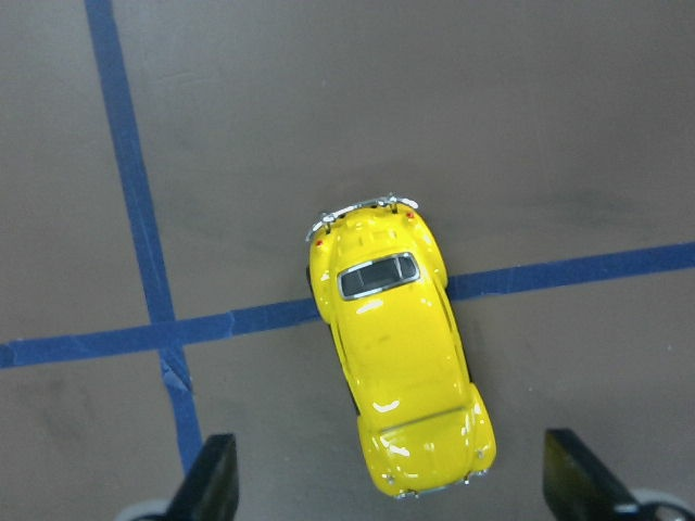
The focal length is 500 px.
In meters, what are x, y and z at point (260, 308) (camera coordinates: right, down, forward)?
(-0.036, 0.020, 0.195)

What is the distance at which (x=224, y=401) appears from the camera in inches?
7.87

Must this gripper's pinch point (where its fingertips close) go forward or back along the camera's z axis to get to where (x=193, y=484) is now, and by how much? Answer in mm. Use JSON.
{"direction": "back", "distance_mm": 43}

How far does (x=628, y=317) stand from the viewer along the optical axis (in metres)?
0.194

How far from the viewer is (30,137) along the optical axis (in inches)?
7.37

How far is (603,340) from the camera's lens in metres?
0.195

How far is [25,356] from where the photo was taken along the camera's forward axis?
0.198 meters

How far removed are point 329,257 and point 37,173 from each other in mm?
117

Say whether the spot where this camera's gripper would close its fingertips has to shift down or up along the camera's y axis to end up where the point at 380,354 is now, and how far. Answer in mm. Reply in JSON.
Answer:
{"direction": "up", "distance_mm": 29}

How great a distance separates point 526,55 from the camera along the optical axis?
0.596 feet

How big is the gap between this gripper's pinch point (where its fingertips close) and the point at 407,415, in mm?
11

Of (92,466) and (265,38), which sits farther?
(92,466)

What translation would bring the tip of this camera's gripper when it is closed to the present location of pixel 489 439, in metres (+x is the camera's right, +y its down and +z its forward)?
(0.035, 0.002, 0.012)

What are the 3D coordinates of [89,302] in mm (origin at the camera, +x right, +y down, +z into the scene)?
(-103, 18, 195)

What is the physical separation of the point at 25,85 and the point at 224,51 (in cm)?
7.5

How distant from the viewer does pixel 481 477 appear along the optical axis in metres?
0.203

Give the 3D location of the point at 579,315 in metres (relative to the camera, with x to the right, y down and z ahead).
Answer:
(0.087, 0.023, 0.194)

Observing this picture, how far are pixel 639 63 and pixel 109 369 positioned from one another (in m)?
0.232

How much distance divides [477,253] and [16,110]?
181mm

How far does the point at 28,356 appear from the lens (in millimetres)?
198

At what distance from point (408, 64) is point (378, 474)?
145mm

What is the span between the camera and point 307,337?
0.644 feet

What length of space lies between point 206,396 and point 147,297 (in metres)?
0.046
